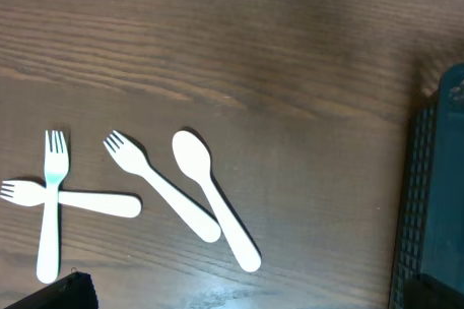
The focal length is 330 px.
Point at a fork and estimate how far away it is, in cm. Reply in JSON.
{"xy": [57, 163], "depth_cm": 35.3}
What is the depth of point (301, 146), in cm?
34.4
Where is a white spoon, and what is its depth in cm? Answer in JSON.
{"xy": [191, 152], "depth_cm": 34.5}
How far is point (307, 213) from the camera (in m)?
0.340
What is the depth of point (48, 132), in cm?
36.0
